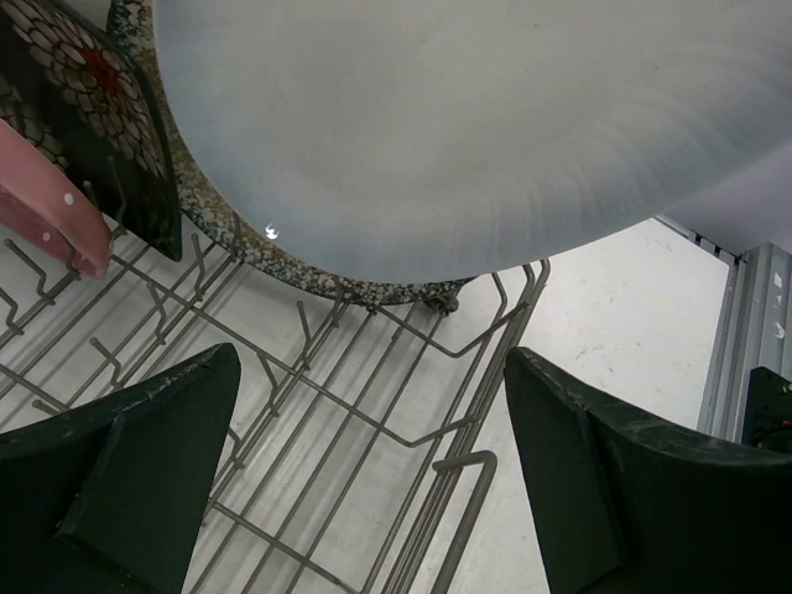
Relative to the pink plate @ 45,209, is the gripper positioned on the left or the right in this image?
right
To close up the space between the gripper and the black flowered plate @ 76,95, which way should the gripper move sideways?
left
To put the black flowered plate @ 76,95 at the pink plate @ 45,209, which way in the frame must it move? Answer with up or down.
down
